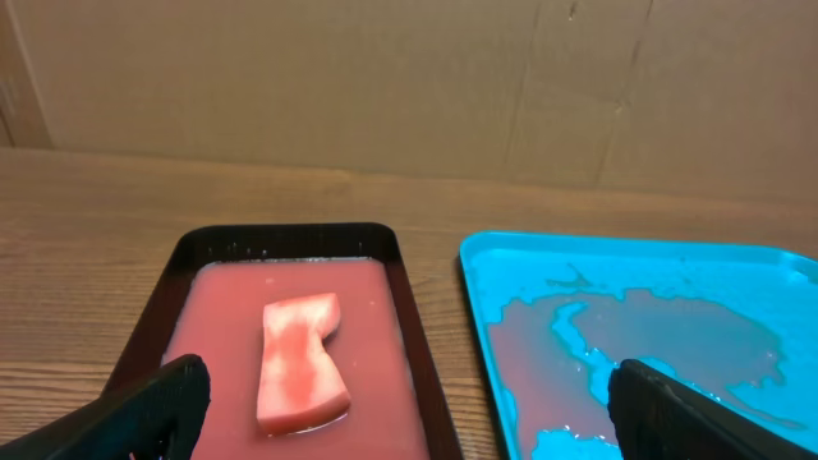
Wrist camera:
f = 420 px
The axial distance from the jaws to the tray at pixel (694, 307) is 250 mm.
The arm's lateral step to align the jaws with the tray at pixel (694, 307) is 270 mm right.
